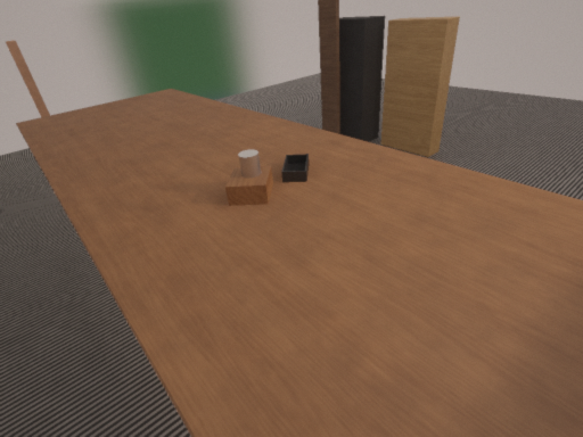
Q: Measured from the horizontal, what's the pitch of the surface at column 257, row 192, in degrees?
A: 90
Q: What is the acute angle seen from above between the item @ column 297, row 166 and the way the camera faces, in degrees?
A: 8
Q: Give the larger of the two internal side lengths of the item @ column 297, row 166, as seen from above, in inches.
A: 3
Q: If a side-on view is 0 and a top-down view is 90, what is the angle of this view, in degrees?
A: 33
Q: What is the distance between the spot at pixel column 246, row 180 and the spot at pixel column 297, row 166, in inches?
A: 6
